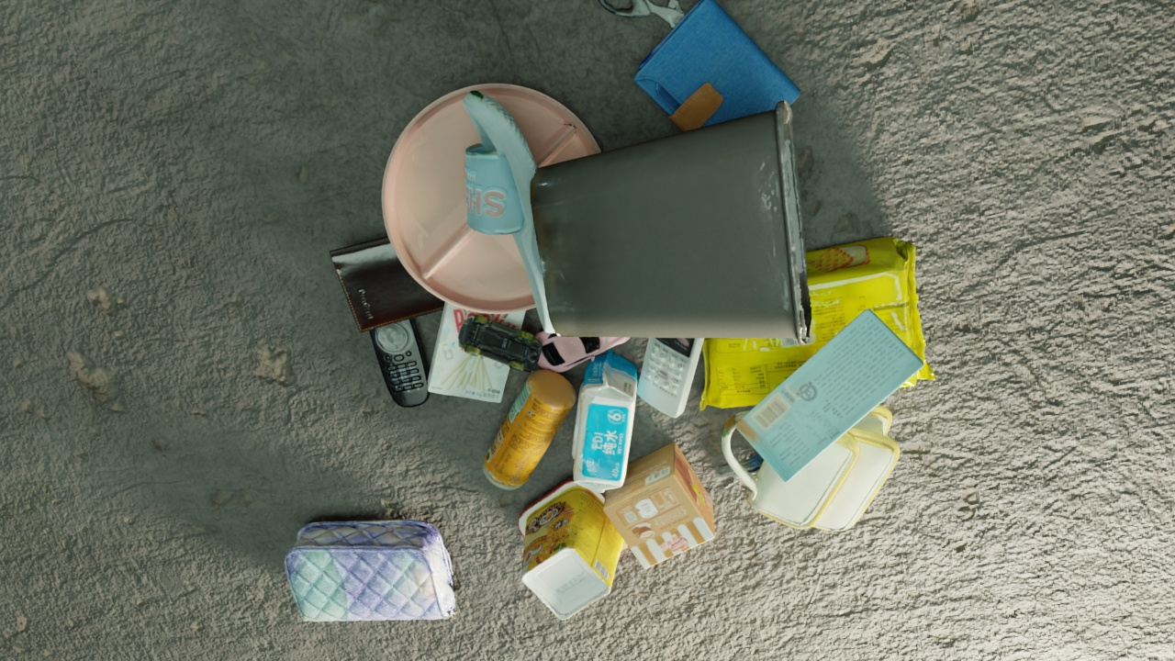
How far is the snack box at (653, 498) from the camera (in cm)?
96.5
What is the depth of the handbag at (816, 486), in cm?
90.3
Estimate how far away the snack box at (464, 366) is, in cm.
92.6
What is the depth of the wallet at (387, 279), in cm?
90.9
